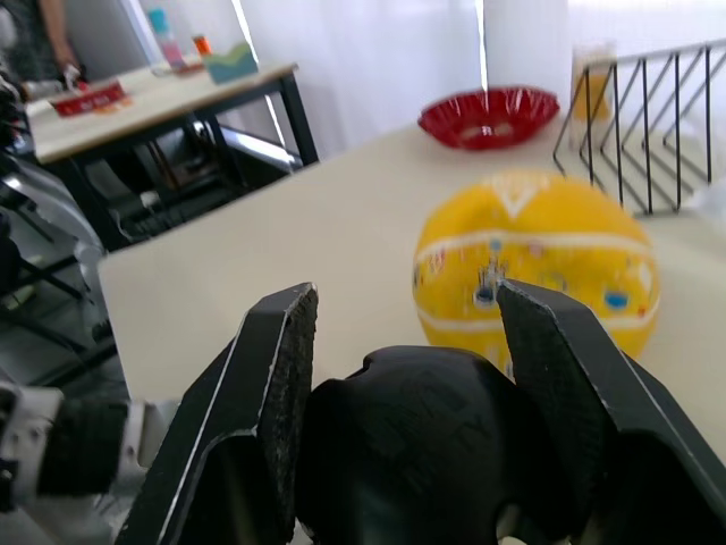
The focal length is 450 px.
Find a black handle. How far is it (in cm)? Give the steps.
Pixel: (419, 441)
Endpoints: (302, 445), (548, 445)
Apparent size = 548 - 302 = 246 px
Physical size ≈ 4.0 cm
Depth = focal length · physical size / apparent size = 450 · 4.0 / 246 = 7.3 cm
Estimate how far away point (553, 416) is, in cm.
7.0
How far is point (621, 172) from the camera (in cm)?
54.2
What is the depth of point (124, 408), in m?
0.295
